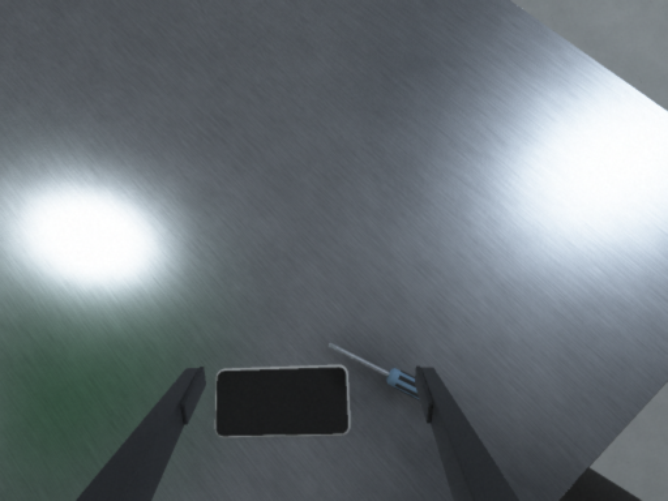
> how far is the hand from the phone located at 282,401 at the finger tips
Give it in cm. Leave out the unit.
28.8
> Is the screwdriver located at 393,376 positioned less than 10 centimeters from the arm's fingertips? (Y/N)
N
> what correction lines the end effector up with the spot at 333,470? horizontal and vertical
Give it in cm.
right: 1.1 / down: 25.8
